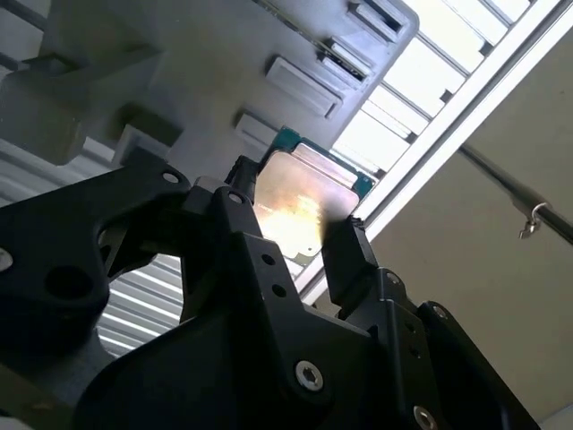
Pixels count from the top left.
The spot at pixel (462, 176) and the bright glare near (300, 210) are 1.23 metres apart.
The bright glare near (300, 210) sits 0.14 metres from the camera.
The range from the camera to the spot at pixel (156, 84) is 0.26 metres.
